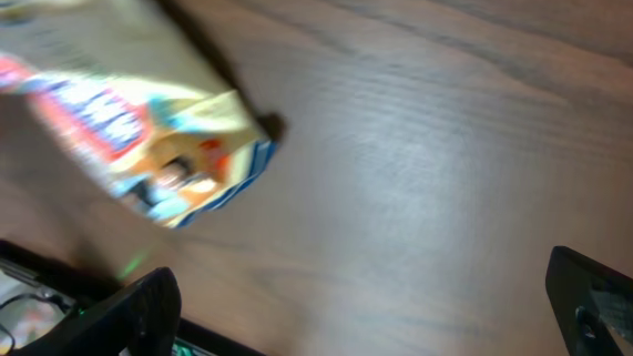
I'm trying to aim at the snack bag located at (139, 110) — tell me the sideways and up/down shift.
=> Move 4.7 in to the left and 0.4 in up to align with the snack bag.
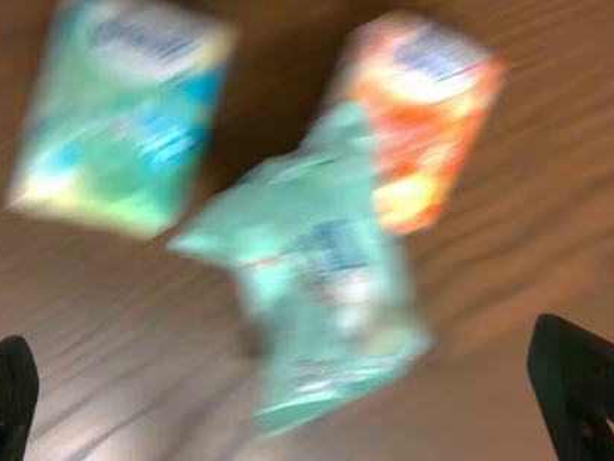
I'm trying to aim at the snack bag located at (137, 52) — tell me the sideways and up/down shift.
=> Move 1.7 in to the left and 1.9 in up to align with the snack bag located at (137, 52).
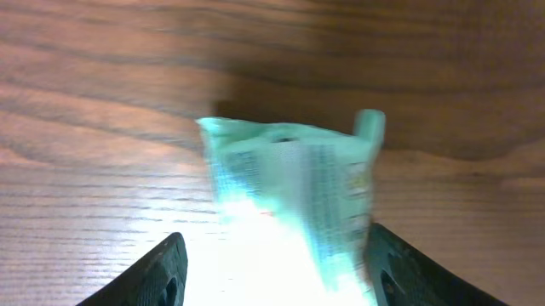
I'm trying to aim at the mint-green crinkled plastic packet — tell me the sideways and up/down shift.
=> Move 0.3 in to the right and 0.8 in up to align with the mint-green crinkled plastic packet.
